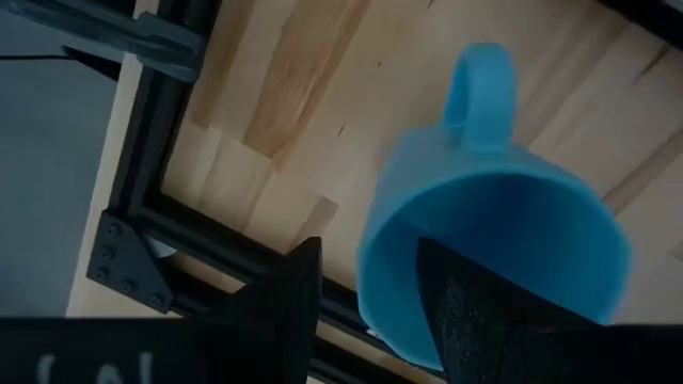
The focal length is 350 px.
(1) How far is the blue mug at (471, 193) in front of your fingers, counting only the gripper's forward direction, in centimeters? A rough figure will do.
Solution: 5
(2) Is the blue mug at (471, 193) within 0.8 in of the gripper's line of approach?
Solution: no
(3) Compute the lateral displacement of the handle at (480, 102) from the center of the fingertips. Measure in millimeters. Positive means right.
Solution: 25
